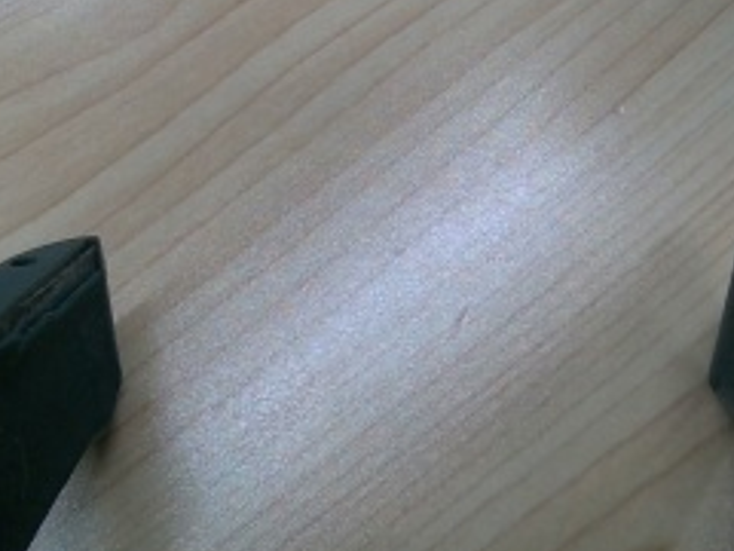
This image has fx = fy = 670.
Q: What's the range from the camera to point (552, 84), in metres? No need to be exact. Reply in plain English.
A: Point (552, 84) has a depth from the camera of 0.12 metres.
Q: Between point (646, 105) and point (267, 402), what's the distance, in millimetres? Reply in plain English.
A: The distance from point (646, 105) to point (267, 402) is 86 millimetres.
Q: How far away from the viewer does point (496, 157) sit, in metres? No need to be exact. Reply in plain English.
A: Point (496, 157) sits 0.12 metres from the camera.
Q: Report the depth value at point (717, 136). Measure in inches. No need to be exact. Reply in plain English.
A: Point (717, 136) appears at a camera distance of 5 inches.
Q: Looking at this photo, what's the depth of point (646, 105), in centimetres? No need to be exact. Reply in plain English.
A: Point (646, 105) appears at a camera distance of 12 centimetres.
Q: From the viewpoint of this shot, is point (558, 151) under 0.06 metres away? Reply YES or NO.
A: NO
